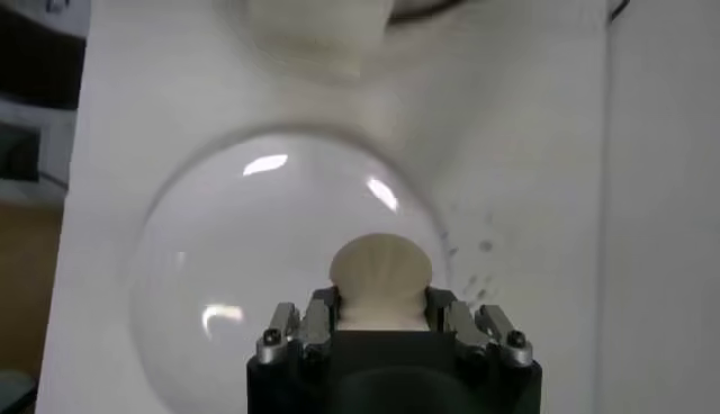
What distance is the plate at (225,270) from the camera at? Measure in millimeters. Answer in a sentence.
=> The distance between the lens and the plate at (225,270) is 371 millimeters.
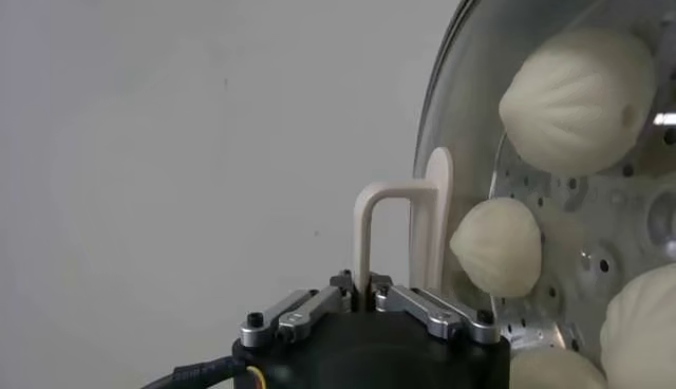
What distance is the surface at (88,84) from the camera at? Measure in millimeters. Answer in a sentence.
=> The distance between the lens and the surface at (88,84) is 490 millimeters.
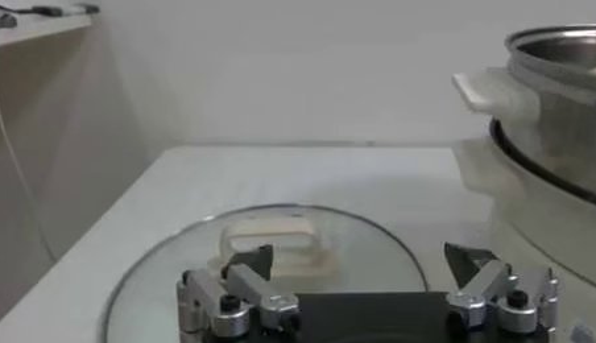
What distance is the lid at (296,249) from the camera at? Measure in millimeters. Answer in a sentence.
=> The distance between the lens and the lid at (296,249) is 382 millimeters.
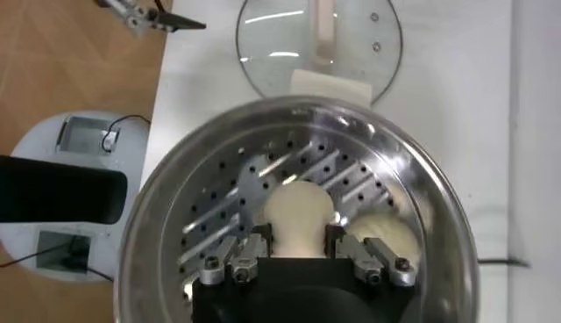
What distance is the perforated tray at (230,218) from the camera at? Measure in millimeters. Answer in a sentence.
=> The distance between the lens and the perforated tray at (230,218) is 305 millimeters.
